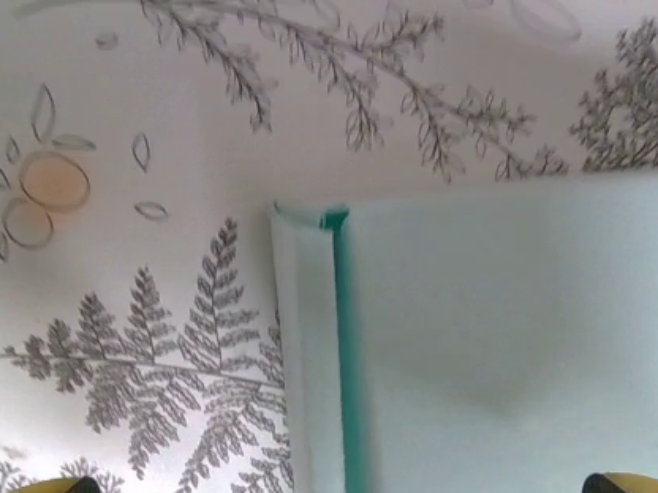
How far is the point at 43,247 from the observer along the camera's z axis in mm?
125

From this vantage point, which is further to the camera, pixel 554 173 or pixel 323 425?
pixel 554 173

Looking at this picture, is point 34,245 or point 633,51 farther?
point 633,51

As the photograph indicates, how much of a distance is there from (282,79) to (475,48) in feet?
0.153

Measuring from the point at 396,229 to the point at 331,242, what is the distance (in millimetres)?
11

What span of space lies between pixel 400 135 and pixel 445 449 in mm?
71

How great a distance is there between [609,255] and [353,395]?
0.175ft

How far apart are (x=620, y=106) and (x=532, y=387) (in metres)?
0.087

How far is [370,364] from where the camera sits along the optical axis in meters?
0.103

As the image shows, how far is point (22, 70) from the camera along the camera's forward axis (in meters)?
0.120

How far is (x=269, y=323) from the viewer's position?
5.54 inches

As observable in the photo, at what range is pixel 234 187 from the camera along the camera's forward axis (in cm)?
13.4

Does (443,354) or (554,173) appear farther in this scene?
(554,173)

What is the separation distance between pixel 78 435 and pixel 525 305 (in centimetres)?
9.8

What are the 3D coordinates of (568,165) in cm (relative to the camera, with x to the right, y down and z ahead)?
(6.1, -2.0, 15.7)

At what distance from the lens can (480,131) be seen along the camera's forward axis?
14.9cm

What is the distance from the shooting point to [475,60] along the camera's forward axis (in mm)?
146

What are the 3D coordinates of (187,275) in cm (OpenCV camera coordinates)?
(-3.1, 0.6, 13.4)

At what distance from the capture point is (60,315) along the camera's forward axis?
0.419 feet

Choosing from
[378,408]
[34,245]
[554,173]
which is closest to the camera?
[378,408]

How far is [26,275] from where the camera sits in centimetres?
12.5

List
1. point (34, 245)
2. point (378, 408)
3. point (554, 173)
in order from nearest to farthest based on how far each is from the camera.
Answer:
point (378, 408) < point (34, 245) < point (554, 173)

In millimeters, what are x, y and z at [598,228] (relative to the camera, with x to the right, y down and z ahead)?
(49, -3, 112)
